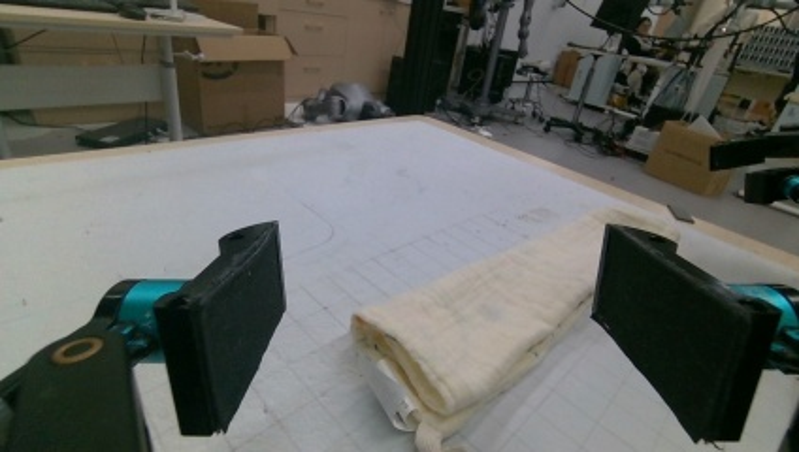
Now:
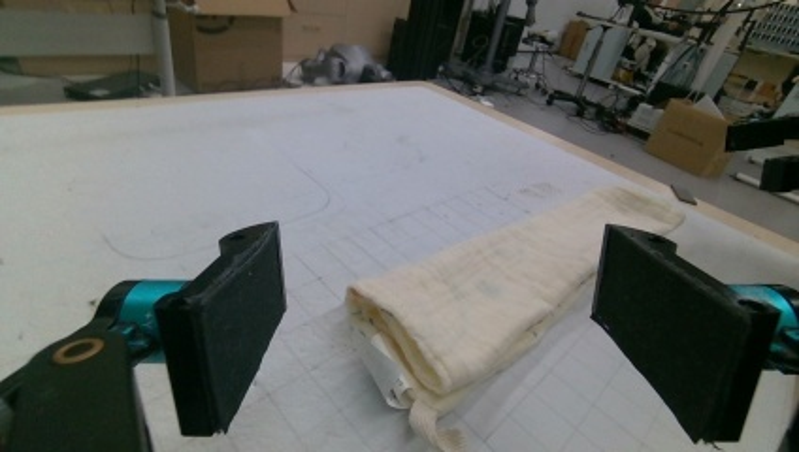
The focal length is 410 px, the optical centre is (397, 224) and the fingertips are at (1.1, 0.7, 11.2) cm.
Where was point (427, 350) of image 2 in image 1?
[430, 372]
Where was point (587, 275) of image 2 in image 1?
[585, 295]
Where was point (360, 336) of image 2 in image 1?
[366, 361]
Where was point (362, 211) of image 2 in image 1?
[365, 243]
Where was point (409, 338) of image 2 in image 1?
[413, 361]
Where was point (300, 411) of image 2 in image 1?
[310, 437]
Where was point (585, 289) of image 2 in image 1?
[584, 309]
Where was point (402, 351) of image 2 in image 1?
[406, 374]
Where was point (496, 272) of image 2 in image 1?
[496, 295]
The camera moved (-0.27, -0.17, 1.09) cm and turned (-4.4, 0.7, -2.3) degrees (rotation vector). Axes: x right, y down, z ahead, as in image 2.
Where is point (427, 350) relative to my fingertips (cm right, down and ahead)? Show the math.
In image 1: (430, 372)
Lens distortion: small
With the camera's turn undone = (430, 372) rotated by (4.4, -0.7, 2.3) degrees = (419, 338)
Disparity in y = 338 - 350 = -12 px
Pixels from centre = 338 - 224 = 114 px
Depth = (focal length × move down - pixels from centre × move ahead) / disparity = (410 × (-0.17) - 114 × 1.09) / (-12) = (-69.7 - 124.26) / (-12) = -193.96 / (-12) = 16.2 cm
Right of the camera = (x - centre x) × depth / focal length = (427 - 397) × 16.2 / 410 = 1.2 cm
Down from the camera = (y - centre y) × depth / focal length = (350 - 224) × 16.2 / 410 = 5.0 cm
From the fingertips = (right, down, depth) - fingertips = (1.2, 5.0, 16.2) - (1.1, 0.7, 11.2) = (0.1, 4.3, 5.0) cm
Between the fingers? no
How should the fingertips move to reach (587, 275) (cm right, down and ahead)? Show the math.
In image 1: (585, 295)
Lens distortion: small
With the camera's turn undone = (585, 295) rotated by (4.4, -0.7, 2.3) degrees = (575, 270)
Disparity in x = 575 - 587 = -12 px
Pixels from centre = 575 - 397 = 178 px
Depth = (focal length × move right - pixels from centre × move ahead) / disparity = (410 × (-0.27) - 178 × 1.09) / (-12) = (-110.7 - 194.02) / (-12) = -304.72 / (-12) = 25.4 cm
Right of the camera = (x - centre x) × depth / focal length = (587 - 397) × 25.4 / 410 = 11.8 cm
Down from the camera = (y - centre y) × depth / focal length = (275 - 224) × 25.4 / 410 = 3.2 cm
From the fingertips = (right, down, depth) - fingertips = (11.8, 3.2, 25.4) - (1.1, 0.7, 11.2) = (10.7, 2.5, 14.2) cm
Between the fingers? no
